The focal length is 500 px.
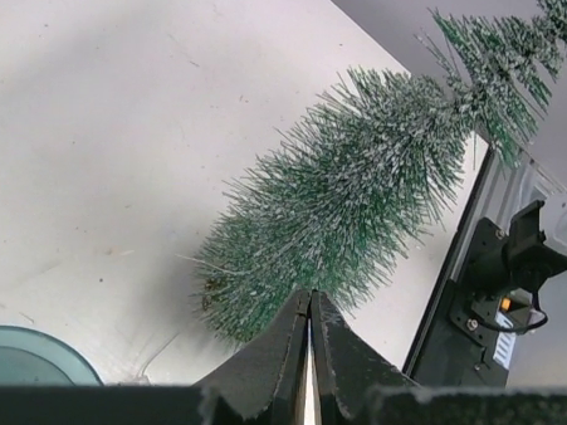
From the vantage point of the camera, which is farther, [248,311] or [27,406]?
[248,311]

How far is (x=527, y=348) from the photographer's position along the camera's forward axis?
66.8 centimetres

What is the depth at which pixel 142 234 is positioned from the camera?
1.642ft

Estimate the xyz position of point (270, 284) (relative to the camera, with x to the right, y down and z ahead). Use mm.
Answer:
(-9, 53, 361)

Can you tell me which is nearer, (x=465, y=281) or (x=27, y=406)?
(x=27, y=406)

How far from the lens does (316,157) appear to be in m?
0.288

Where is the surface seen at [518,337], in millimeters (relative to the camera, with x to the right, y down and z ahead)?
(333, 177, 668)

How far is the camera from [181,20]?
643 mm

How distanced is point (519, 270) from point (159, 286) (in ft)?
1.383

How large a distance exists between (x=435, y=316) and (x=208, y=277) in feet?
0.992

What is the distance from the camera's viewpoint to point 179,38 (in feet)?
2.063

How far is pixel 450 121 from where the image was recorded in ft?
0.803

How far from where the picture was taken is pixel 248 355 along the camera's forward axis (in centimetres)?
9.3

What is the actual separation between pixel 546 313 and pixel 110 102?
669 millimetres

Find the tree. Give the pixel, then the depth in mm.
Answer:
(348,198), 283 mm

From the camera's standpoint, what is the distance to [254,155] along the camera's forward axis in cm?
60.3

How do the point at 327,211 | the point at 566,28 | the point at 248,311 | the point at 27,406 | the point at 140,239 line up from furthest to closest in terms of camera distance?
1. the point at 140,239
2. the point at 248,311
3. the point at 327,211
4. the point at 566,28
5. the point at 27,406

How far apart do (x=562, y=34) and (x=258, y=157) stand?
1.360 feet
